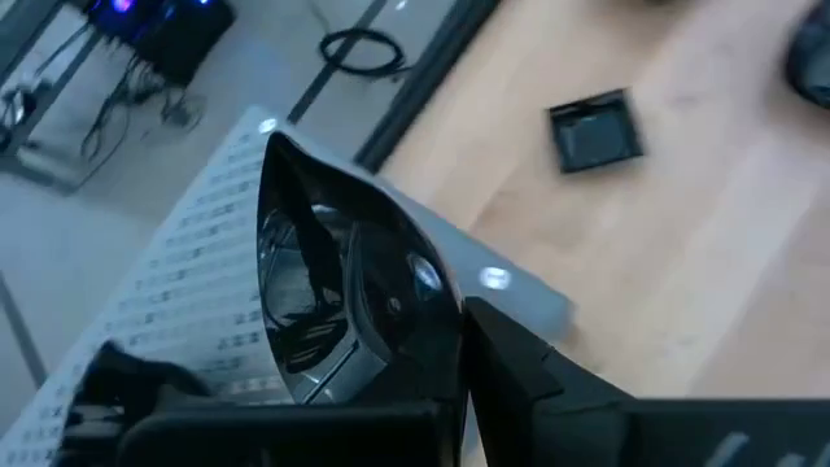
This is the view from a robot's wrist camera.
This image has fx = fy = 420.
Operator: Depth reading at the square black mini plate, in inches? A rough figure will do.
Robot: Depth: 13 inches.
